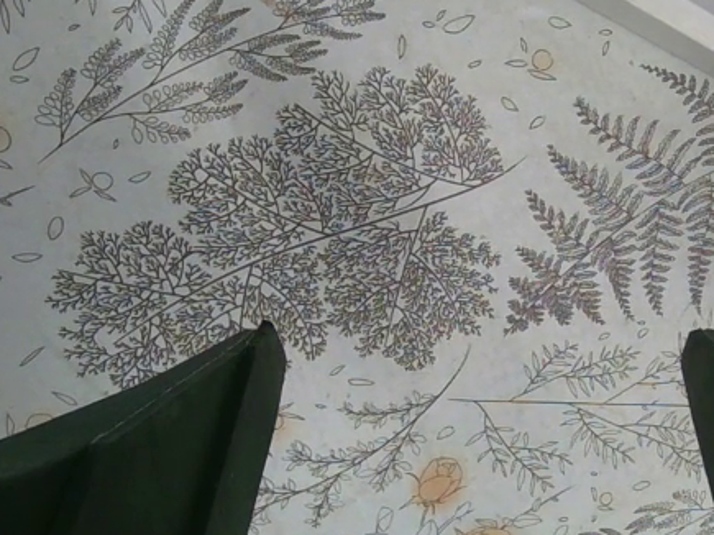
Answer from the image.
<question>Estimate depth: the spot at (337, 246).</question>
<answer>24.5 centimetres</answer>
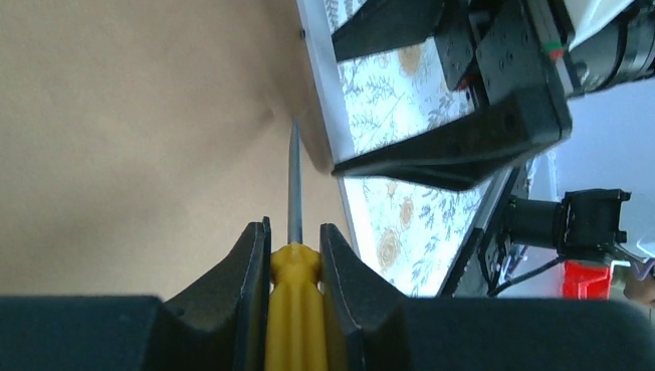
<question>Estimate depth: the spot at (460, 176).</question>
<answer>23.1 centimetres</answer>
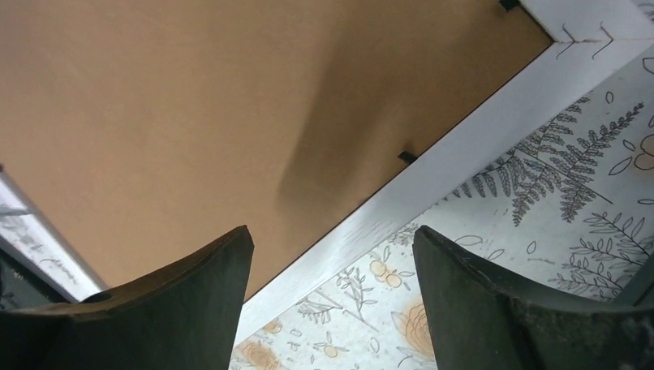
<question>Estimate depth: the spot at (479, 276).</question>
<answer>8.8 centimetres</answer>
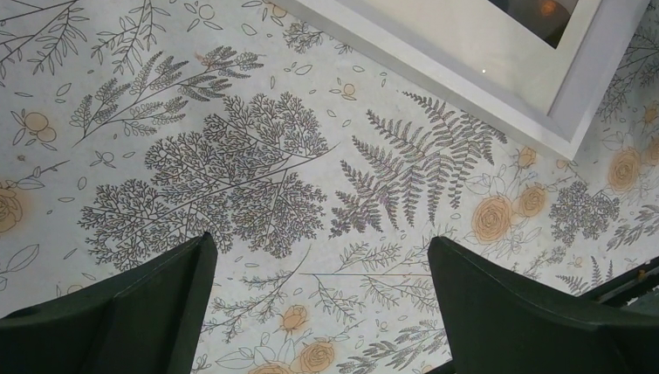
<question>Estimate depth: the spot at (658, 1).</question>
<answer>31.0 centimetres</answer>
